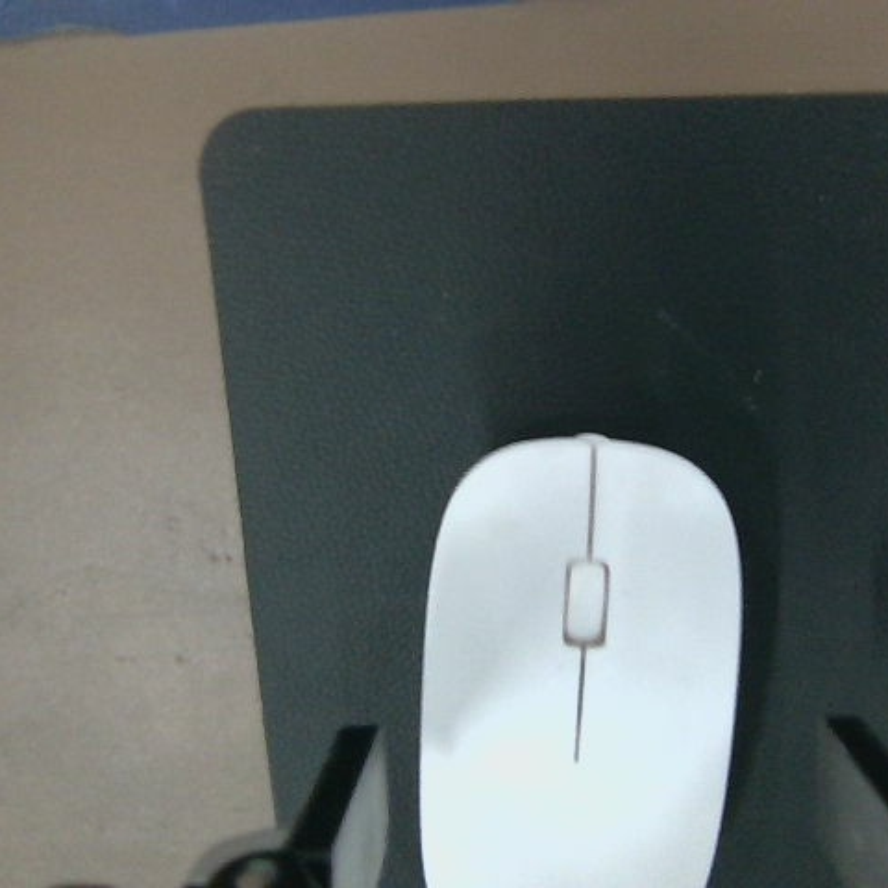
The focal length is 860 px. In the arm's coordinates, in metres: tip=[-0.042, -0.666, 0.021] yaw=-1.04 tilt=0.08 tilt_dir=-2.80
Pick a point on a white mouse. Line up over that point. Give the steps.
White mouse: pixel (581, 666)
Spot straight below the gripper: (595, 750)
Offset right in the picture: about -0.002 m
Offset up in the picture: about 0.017 m
Picture right, in the arm's axes = (cos(yaw), sin(yaw)) = (cos(-1.04), sin(-1.04)) = (0.506, -0.862)
Picture up, in the arm's axes = (-sin(yaw), cos(yaw)) = (0.862, 0.506)
Move = offset right * picture right + offset up * picture up = -0.002 * (0.506, -0.862) + 0.017 * (0.862, 0.506) = (0.014, 0.010) m
Goal = tip + move = (-0.042, -0.666) + (0.014, 0.010) = (-0.028, -0.656) m
Length of the move = sqrt(0.014^2 + 0.010^2) = 0.017 m
Lined up already (within 0.02 m)? 0.017 < 0.02, so yes
